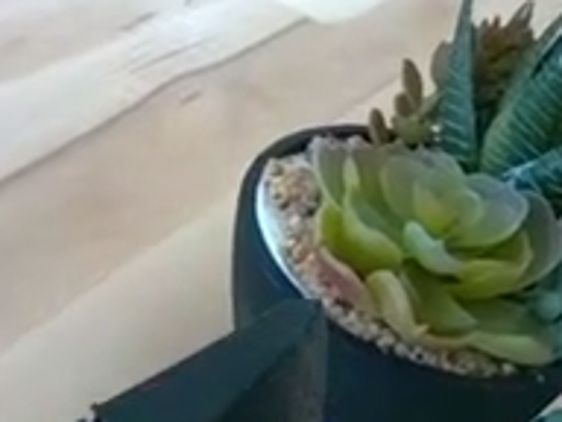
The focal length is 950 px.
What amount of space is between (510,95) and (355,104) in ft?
0.552

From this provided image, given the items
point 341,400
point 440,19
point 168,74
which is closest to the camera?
point 341,400

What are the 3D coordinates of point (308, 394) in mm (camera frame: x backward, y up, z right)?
(-100, -19, 3)

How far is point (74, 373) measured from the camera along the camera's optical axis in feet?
0.864

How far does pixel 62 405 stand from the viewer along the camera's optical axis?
0.255 meters

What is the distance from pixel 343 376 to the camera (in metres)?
0.218

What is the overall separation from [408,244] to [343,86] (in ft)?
0.694

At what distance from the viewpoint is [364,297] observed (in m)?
0.208

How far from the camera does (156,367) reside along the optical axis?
0.886 ft

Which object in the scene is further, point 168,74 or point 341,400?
point 168,74

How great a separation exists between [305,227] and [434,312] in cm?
3.9

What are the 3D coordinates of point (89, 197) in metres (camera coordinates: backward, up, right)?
(-0.319, 0.004, -0.058)

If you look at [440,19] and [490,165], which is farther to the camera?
[440,19]

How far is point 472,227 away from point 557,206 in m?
0.028

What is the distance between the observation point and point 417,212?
0.217 m

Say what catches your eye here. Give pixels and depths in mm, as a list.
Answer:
- potted plant (455, 253): 213 mm

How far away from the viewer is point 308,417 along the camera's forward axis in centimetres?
10.1

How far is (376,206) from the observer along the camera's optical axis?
21.8cm
